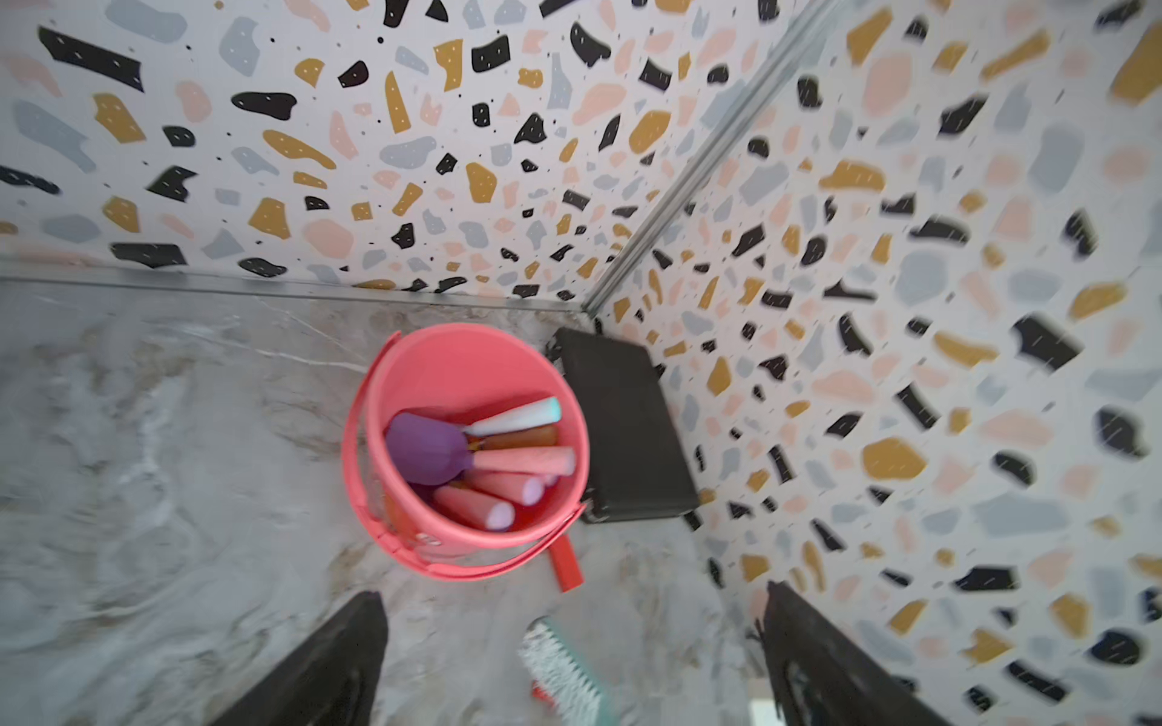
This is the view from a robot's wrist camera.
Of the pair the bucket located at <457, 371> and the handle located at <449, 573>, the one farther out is the bucket.
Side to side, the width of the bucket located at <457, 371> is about 22.6 cm.
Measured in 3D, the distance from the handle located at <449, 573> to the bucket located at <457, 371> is 19.0 cm.
